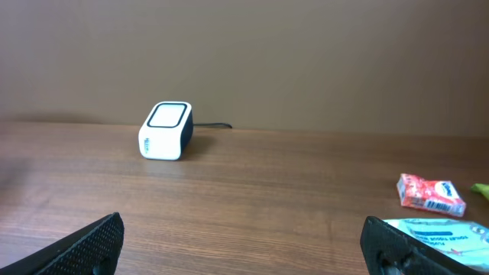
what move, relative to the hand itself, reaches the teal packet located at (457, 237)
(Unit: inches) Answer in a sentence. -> 9.8 inches right, 6.1 inches down and 5.6 inches forward to get there.
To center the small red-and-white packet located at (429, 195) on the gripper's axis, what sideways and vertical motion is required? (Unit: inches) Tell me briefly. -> Go 10.6 inches right and 6.1 inches down.
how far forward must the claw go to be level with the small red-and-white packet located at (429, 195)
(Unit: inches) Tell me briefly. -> 8.6 inches.
